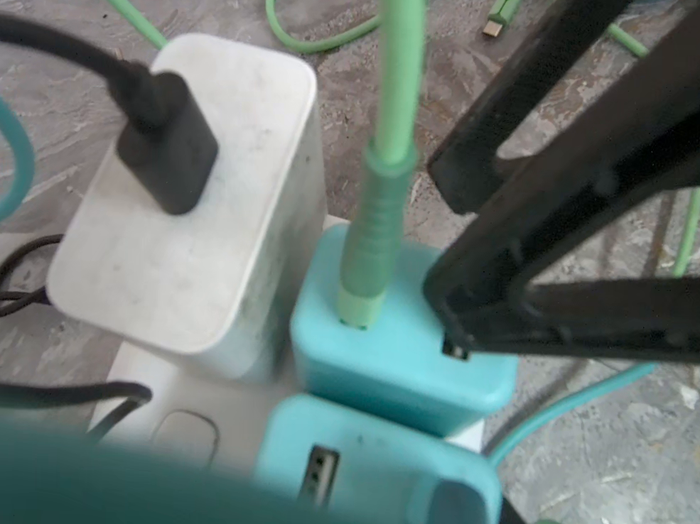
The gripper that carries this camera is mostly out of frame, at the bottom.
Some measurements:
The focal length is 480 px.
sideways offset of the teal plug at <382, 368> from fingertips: right: 7 mm
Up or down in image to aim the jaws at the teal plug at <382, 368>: up
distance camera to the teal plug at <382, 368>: 80 mm
